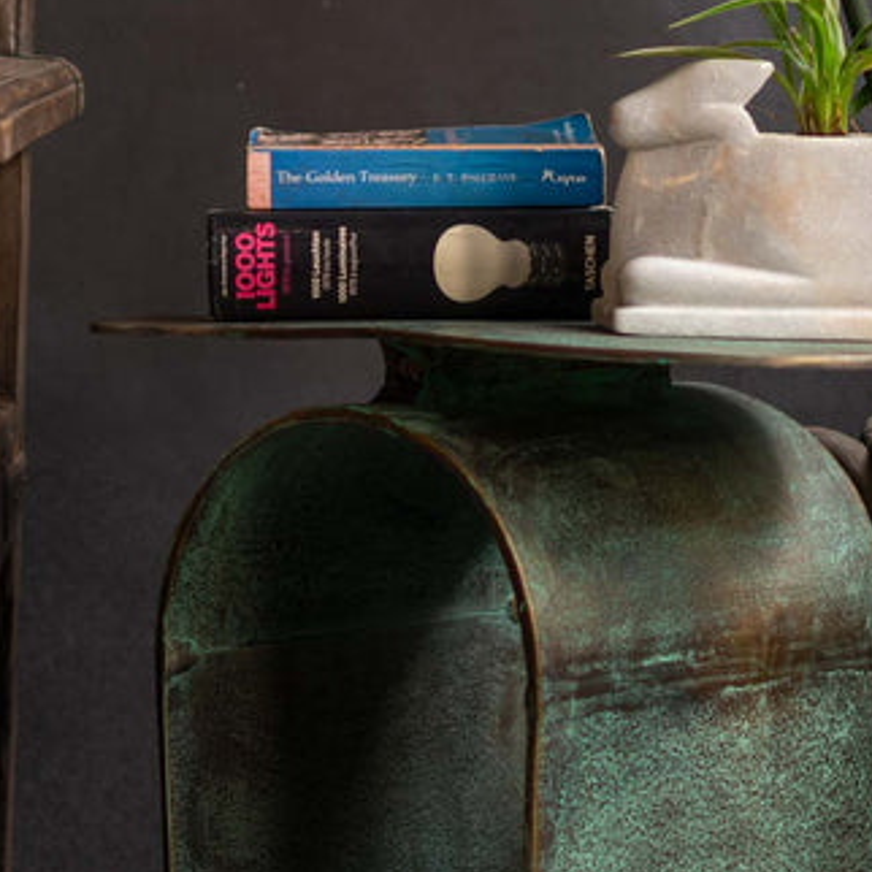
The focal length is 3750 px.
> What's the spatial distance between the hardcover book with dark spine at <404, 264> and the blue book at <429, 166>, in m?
0.050 m.
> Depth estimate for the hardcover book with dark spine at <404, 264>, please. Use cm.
184.2 cm.
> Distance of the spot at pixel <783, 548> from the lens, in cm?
183.9 cm.
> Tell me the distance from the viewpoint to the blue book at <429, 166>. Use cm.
184.4 cm.
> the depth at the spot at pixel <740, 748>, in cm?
182.3 cm.
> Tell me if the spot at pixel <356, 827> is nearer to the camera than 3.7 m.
Yes.
